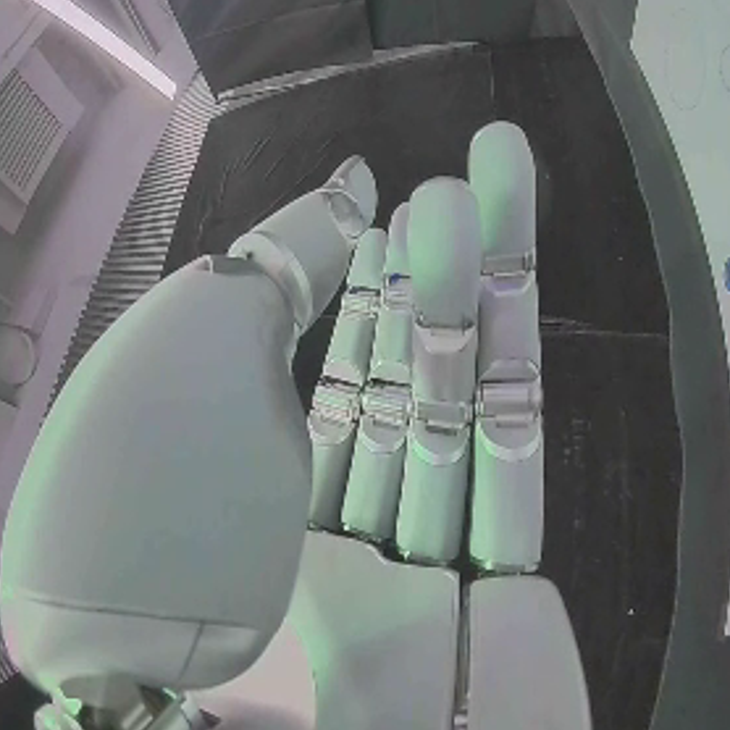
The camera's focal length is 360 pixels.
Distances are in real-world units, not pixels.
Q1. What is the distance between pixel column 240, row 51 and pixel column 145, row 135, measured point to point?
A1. 72.2 cm.

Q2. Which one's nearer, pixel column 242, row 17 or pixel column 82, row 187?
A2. Pixel column 242, row 17.

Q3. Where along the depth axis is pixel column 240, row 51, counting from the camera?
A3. 95.4 cm.

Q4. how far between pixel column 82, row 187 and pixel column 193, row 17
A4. 81.5 cm.

